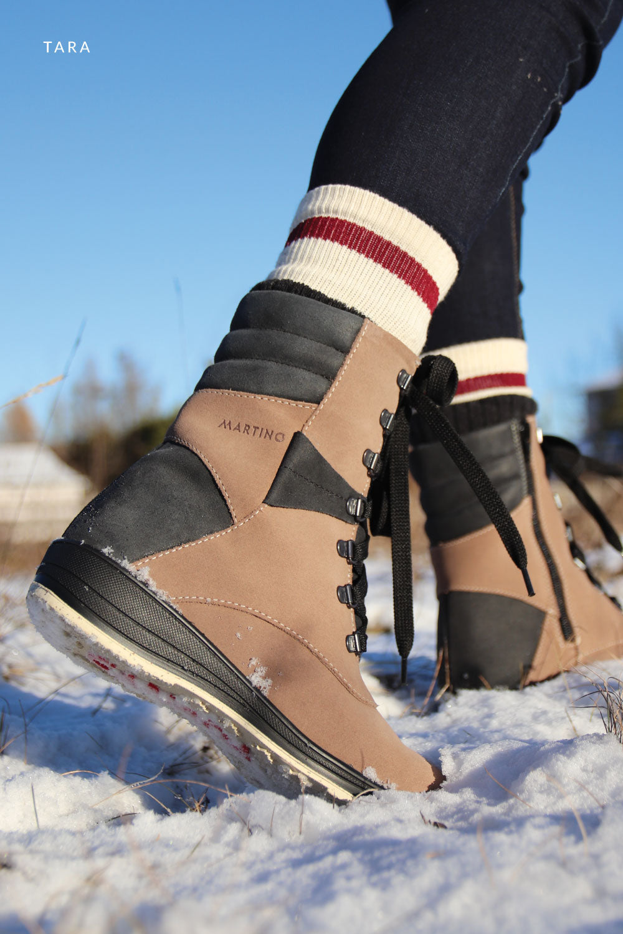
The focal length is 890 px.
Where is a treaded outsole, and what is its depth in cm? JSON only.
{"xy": [175, 672], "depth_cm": 44.7}
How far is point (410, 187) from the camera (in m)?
0.49
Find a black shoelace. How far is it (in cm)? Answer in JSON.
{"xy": [395, 487], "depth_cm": 53.5}
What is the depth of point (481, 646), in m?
0.63
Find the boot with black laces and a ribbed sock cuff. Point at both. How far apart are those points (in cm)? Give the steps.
Boot with black laces: pixel (248, 556), depth ≈ 47.7 cm
Ribbed sock cuff: pixel (368, 259), depth ≈ 49.5 cm
Difference across the image ≈ 17.5 cm
Depth difference = 49.5 − 47.7 = 1.8 cm
Straight-line distance = √(difference across the image² + depth difference²) = √(17.5² + 1.8²) = 17.6 cm
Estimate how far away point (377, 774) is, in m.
0.46
